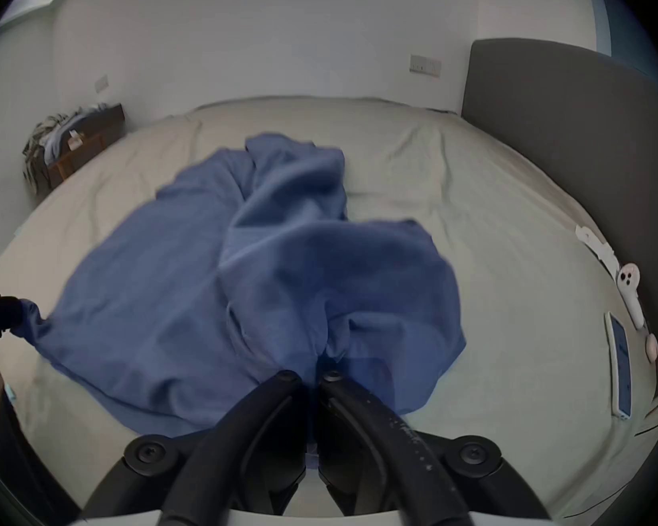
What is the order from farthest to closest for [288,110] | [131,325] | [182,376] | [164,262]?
[288,110] > [164,262] > [131,325] > [182,376]

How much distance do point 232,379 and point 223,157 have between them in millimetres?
344

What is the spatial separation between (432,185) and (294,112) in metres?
0.621

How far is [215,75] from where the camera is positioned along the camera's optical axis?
35.60 inches

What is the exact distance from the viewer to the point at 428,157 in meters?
0.413

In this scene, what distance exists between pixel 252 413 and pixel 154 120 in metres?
1.873

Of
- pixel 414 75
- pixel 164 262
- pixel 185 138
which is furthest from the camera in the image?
pixel 414 75

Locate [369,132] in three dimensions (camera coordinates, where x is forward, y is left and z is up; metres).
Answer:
(0.510, -0.105, 0.332)

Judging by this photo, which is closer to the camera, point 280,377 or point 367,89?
point 280,377

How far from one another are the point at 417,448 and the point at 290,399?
0.047 m

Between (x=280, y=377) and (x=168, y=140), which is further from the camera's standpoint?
(x=168, y=140)

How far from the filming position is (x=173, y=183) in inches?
11.41

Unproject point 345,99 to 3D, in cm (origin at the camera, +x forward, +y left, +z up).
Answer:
(95.3, -9.2, 82.4)

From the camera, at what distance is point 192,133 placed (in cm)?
56.6

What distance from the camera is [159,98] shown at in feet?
3.081

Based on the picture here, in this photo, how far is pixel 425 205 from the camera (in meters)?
0.281

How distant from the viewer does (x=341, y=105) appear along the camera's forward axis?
82.1 cm

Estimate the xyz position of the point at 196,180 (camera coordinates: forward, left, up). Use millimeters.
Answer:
(288, 199, 125)

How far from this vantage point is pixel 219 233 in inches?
8.44

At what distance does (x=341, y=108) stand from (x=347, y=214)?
2.422 ft

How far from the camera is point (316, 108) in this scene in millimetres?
738

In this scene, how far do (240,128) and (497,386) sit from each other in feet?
2.427

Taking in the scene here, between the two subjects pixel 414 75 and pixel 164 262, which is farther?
pixel 414 75
